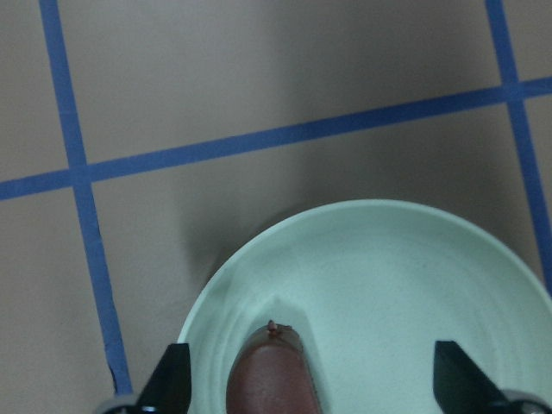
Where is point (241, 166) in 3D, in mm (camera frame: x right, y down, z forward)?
(-21, -22, 217)

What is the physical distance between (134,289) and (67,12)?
0.154 m

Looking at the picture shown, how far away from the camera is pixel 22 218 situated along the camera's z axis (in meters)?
0.214

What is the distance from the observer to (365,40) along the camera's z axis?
0.717 ft

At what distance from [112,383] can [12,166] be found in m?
0.129

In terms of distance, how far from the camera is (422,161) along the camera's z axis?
0.717 feet

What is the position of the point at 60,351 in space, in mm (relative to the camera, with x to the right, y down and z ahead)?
(-118, 78, 214)

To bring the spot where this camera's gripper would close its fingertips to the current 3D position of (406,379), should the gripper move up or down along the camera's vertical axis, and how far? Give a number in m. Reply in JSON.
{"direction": "down", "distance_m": 0.035}

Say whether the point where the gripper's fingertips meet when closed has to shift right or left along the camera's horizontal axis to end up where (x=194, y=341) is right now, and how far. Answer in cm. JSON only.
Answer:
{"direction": "left", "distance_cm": 5.3}

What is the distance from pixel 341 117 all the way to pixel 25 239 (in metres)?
0.183

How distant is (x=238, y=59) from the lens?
0.217 m

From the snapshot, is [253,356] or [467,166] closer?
[253,356]

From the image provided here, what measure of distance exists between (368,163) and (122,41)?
0.490 feet

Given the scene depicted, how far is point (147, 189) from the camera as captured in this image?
0.707ft

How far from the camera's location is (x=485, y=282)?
8.15 inches

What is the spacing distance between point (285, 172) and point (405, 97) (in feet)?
0.255

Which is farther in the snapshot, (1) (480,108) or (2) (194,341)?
(1) (480,108)

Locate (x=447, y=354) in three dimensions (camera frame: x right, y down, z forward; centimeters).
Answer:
(5.7, 5.0, 13.5)

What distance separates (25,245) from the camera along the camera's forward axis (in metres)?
0.214

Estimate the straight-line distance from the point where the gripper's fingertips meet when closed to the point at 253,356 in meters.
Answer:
0.032

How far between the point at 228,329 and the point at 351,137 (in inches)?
4.78

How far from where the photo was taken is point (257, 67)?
8.55 inches

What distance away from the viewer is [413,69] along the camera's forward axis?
0.219 meters

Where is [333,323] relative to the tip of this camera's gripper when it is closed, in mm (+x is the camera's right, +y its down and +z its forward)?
(17, 4, 53)

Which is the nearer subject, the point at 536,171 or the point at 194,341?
the point at 194,341
